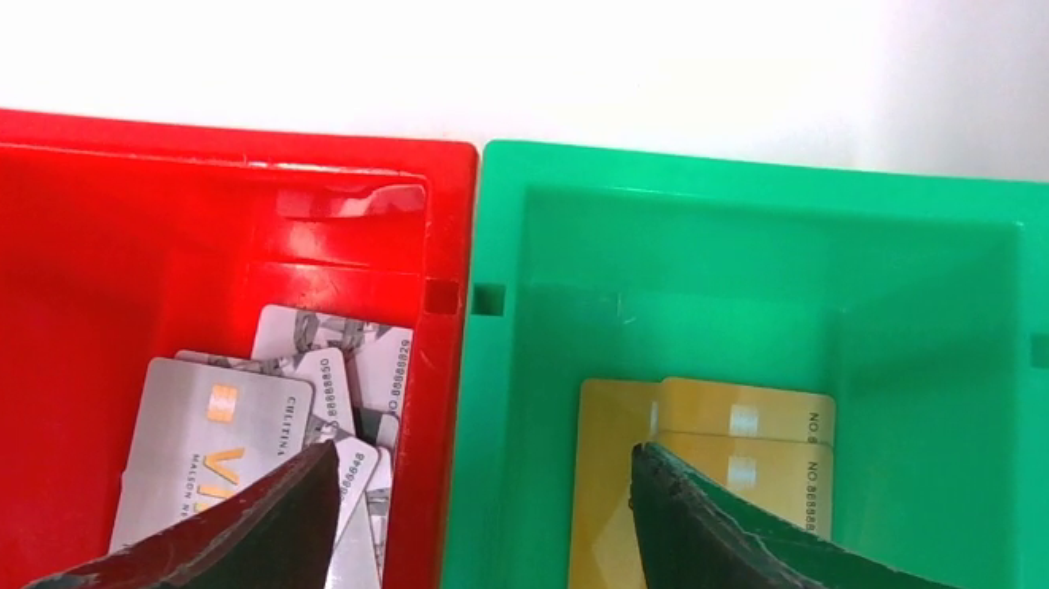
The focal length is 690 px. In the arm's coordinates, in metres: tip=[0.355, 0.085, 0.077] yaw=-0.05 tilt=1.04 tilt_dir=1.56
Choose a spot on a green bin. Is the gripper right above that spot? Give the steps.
Green bin: at (865, 288)
Going straight down, the gripper lands at: (482, 455)
Offset right in the picture ≈ 0.102 m
Offset up in the picture ≈ 0.047 m
Picture right, in the arm's axes = (cos(yaw), sin(yaw)) = (cos(-0.05), sin(-0.05)) = (0.999, -0.050)
Picture up, in the arm's axes = (-sin(yaw), cos(yaw)) = (0.050, 0.999)
Move = offset right × picture right + offset up × picture up = 0.102 × (0.999, -0.050) + 0.047 × (0.050, 0.999) = (0.104, 0.042) m
Goal = tip + move = (0.355, 0.085) + (0.104, 0.042) = (0.459, 0.127) m
Length of the move = √(0.104² + 0.042²) = 0.112 m
Lined up (within 0.02 m)? 0.112 ≥ 0.02, so no
